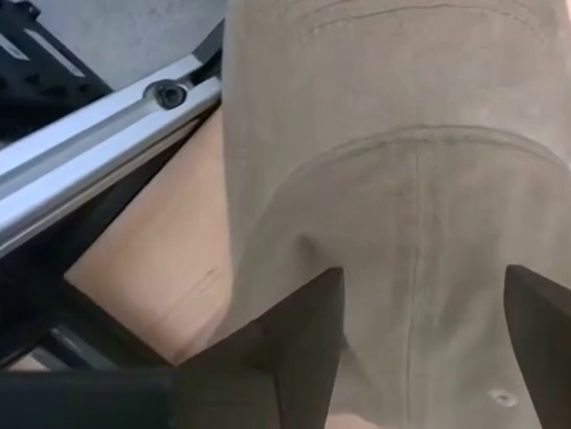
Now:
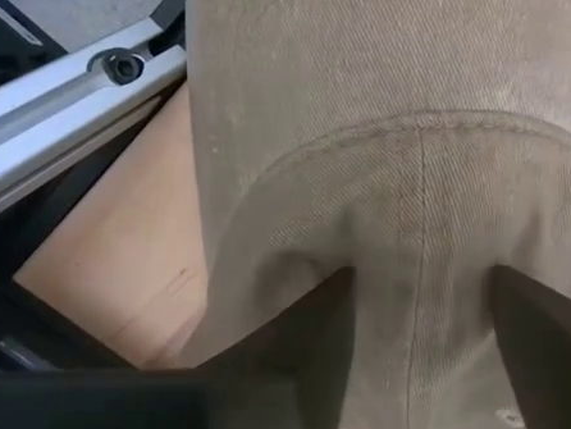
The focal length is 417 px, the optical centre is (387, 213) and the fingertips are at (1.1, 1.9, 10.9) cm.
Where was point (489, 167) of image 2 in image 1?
[473, 172]
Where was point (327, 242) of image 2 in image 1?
[338, 235]
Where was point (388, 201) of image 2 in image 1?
[390, 201]
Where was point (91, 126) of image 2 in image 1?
[143, 143]
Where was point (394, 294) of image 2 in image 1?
[393, 280]
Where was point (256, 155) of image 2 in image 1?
[280, 165]
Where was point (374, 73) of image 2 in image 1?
[377, 96]
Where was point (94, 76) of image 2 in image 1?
[147, 102]
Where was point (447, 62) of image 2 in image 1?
[436, 87]
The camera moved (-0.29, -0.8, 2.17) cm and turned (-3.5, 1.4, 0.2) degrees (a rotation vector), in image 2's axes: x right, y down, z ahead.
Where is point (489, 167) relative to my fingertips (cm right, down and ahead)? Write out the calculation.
Same point in image 1: (473, 172)
Lens distortion: small
Corrected for the turn = (473, 172) rotated by (3.5, -1.4, -0.2) degrees = (463, 146)
Disparity in x = 463 - 489 = -26 px
Pixels from centre = 463 - 387 = 76 px
Depth = (focal length * move right - pixels from centre * move ahead) / disparity = (417 * (-0.29) - 76 * 2.17) / (-26) = (-120.93 - 164.92) / (-26) = -285.85 / (-26) = 11.0 cm
Right of the camera = (x - centre x) * depth / focal length = (489 - 387) * 11.0 / 417 = 2.7 cm
Down from the camera = (y - centre y) * depth / focal length = (167 - 213) * 11.0 / 417 = -1.2 cm
Offset = (right, down, depth) - fingertips = (2.7, -1.2, 11.0) - (1.1, 1.9, 10.9) = (1.6, -3.1, 0.1) cm
Between the fingers? no
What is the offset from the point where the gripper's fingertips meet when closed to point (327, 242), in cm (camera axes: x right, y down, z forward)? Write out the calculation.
Same point in image 1: (338, 235)
Lens distortion: small
Corrected for the turn = (338, 235) rotated by (3.5, -1.4, -0.2) degrees = (328, 210)
Disparity in y = 210 - 242 = -32 px
Pixels from centre = 210 - 213 = -3 px
Depth = (focal length * move down - pixels from centre * move ahead) / disparity = (417 * (-0.8) - (-3) * 2.17) / (-32) = (-333.6 - (-6.51)) / (-32) = -327.09 / (-32) = 10.2 cm
Right of the camera = (x - centre x) * depth / focal length = (327 - 387) * 10.2 / 417 = -1.5 cm
Down from the camera = (y - centre y) * depth / focal length = (242 - 213) * 10.2 / 417 = 0.7 cm
Offset = (right, down, depth) - fingertips = (-1.5, 0.7, 10.2) - (1.1, 1.9, 10.9) = (-2.6, -1.2, -0.7) cm
Between the fingers? maybe
